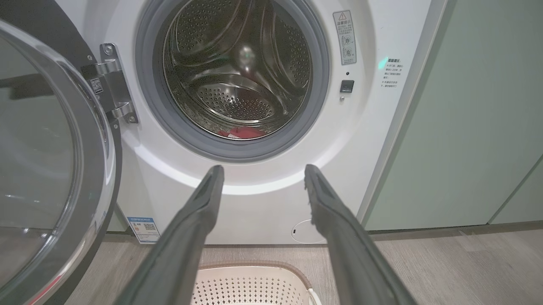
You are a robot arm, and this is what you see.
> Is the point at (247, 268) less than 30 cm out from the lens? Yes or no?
No.
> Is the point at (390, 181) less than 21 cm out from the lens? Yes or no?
No.
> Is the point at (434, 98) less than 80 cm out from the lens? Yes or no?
Yes.
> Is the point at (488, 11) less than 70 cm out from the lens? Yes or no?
Yes.
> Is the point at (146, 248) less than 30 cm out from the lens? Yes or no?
No.
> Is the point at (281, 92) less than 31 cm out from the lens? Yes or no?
No.
